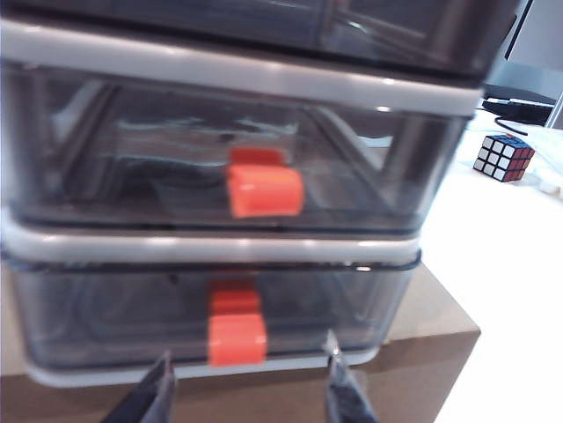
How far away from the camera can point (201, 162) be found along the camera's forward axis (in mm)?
116

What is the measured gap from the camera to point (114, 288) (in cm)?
12.6

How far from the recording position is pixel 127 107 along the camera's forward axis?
10.2 cm

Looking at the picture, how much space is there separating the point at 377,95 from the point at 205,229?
0.216 ft

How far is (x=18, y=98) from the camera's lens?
3.77 inches

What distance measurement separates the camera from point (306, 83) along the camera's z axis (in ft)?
0.347

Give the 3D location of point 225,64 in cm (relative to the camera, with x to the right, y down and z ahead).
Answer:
(-1.6, -3.6, 9.9)

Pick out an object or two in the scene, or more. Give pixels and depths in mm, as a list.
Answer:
- lowest smoky grey drawer [115,308]: 130 mm

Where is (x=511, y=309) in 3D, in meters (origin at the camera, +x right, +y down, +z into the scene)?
(0.202, 0.088, 0.365)

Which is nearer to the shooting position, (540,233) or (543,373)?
(543,373)

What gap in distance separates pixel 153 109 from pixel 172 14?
0.024 m

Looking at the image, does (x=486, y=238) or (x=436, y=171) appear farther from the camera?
(x=486, y=238)

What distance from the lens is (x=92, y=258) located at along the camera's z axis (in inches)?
4.62

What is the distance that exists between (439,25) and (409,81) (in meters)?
0.017

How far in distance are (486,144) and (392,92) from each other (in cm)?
66.2

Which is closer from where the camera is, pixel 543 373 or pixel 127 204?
pixel 127 204

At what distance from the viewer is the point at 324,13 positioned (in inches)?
4.00

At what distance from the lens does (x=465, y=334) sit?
191 mm
